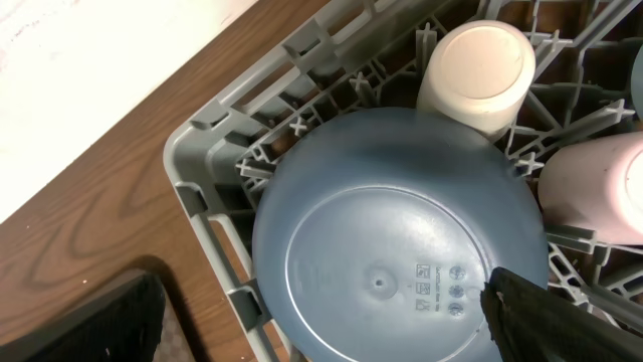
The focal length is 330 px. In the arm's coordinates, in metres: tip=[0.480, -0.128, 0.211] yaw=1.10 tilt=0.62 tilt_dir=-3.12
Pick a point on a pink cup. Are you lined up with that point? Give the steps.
Pink cup: at (590, 184)
Where the gripper would land if lowered straight down: (371, 259)
Gap right in the image: about 0.117 m
Gap up in the image: about 0.042 m
Image right, in the arm's axes = (cos(yaw), sin(yaw)) = (cos(1.10), sin(1.10)) = (0.454, 0.891)
Image up, in the arm's axes = (-sin(yaw), cos(yaw)) = (-0.891, 0.454)
Move = gap right * image right + gap up * image up = 0.117 * (0.454, 0.891) + 0.042 * (-0.891, 0.454) = (0.016, 0.123) m
New position = tip + move = (0.480, -0.128) + (0.016, 0.123) = (0.496, -0.005) m
Length of the move = sqrt(0.016^2 + 0.123^2) = 0.124 m
Lined up (within 0.02 m)? 0.124 >= 0.02, so no
